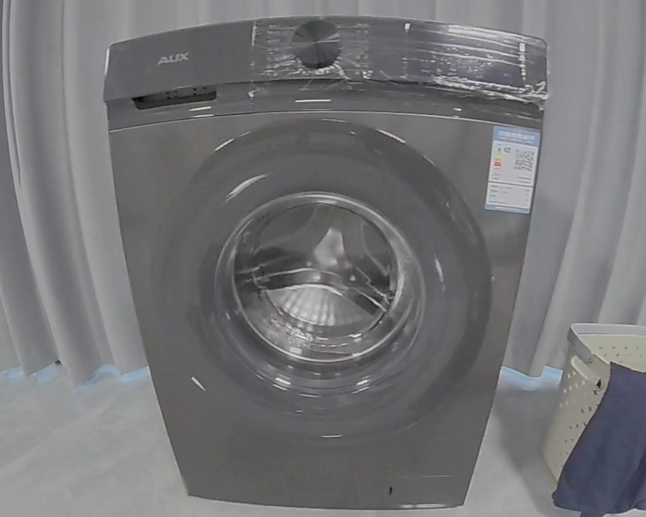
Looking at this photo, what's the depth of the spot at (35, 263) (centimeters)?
~110.3 cm
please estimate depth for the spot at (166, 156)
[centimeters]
~51.5 cm
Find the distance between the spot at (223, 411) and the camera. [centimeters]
~60.7 cm
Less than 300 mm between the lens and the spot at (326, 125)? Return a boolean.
false
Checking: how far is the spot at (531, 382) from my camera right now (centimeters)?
~112.6 cm
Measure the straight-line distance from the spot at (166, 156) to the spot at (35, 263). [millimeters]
~943 mm
